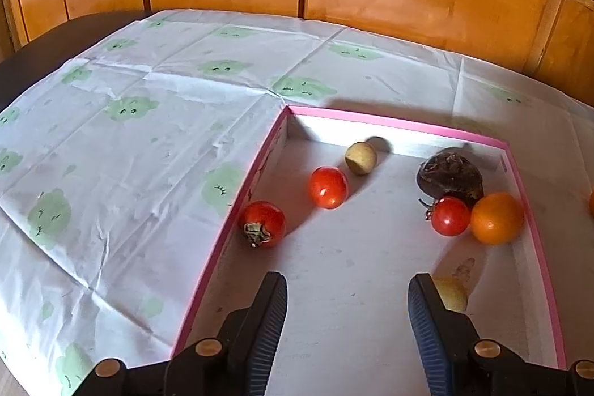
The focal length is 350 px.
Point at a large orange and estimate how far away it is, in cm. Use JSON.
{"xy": [497, 217], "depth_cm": 20.7}
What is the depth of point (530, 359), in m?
0.17
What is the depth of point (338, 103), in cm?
32.9
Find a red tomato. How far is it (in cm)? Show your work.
Location: (327, 186)
Edges: (327, 166), (327, 208)
Size in the image = 208 - 166 = 42 px
Actual size: about 2.7 cm
Depth = focal length * actual size / size in the image = 350 * 2.7 / 42 = 22.5 cm
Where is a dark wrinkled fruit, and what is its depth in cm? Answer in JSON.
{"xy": [448, 174], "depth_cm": 23.5}
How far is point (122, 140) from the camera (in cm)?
27.2
